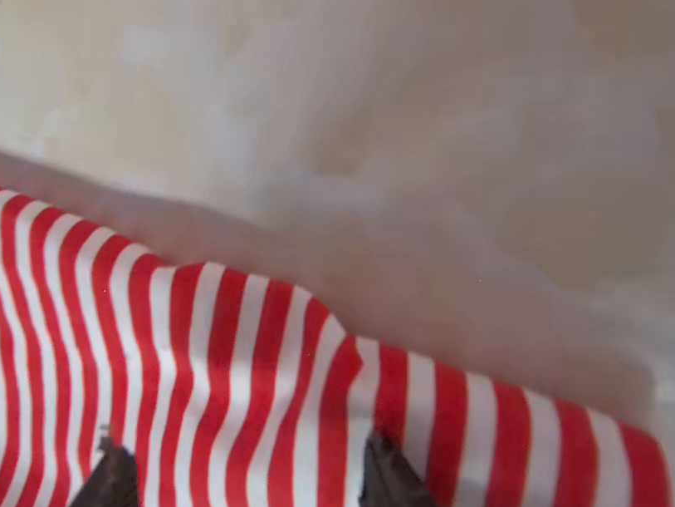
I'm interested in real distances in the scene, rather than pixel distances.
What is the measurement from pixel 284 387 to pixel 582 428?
0.052 meters

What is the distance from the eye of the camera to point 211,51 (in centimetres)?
10.1

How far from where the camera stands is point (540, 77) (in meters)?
0.090

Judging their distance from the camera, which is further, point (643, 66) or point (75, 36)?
point (75, 36)

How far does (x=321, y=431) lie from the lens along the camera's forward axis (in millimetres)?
115

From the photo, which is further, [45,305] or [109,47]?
[45,305]

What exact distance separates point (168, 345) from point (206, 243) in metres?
0.022

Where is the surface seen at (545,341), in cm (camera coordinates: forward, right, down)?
(10.6, 3.4, 1.3)

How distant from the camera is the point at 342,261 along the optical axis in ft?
0.364

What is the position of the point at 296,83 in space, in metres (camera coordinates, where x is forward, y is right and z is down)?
(0.099, -0.008, -0.029)

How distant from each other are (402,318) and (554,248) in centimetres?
2.9

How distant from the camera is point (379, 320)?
0.114 metres

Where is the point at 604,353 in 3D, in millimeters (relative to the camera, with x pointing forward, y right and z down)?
(104, 43, 14)

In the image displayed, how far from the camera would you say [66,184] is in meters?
0.122

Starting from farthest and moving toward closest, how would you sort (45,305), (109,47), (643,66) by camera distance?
1. (45,305)
2. (109,47)
3. (643,66)

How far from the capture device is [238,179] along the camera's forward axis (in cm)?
11.0

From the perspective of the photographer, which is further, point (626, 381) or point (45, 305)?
point (45, 305)

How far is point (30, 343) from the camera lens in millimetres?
136

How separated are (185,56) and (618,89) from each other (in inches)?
2.89

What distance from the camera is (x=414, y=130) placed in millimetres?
97

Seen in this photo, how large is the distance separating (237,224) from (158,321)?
0.027 m

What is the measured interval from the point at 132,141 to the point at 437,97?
63mm

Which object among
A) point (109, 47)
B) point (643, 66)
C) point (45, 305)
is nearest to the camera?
point (643, 66)
